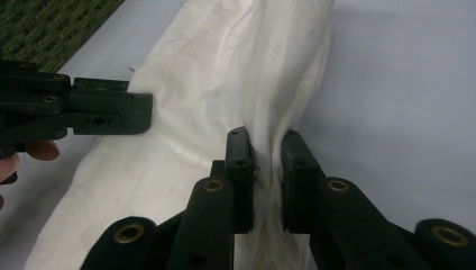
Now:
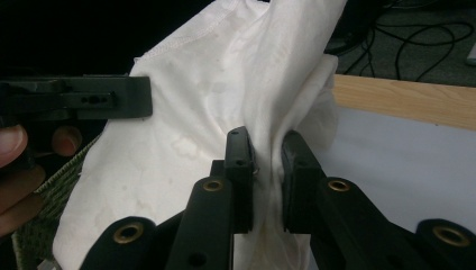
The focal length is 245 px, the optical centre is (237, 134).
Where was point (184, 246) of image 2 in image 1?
on the gripper
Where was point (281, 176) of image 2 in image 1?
moved
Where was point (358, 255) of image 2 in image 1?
on the gripper
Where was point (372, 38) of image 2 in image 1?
out of view
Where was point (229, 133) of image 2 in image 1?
moved
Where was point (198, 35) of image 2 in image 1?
moved
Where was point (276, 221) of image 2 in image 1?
moved
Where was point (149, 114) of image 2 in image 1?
moved
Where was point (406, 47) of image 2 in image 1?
out of view
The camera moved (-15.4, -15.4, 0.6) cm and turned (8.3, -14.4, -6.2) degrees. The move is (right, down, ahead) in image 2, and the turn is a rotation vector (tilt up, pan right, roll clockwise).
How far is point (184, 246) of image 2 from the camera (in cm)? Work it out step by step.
In image 1: it moves with the camera, so can't triangulate
Estimated depth ≈ 5.0 cm
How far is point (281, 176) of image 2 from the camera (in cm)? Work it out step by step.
In image 1: it moved, so can't triangulate
Estimated depth ≈ 9.0 cm
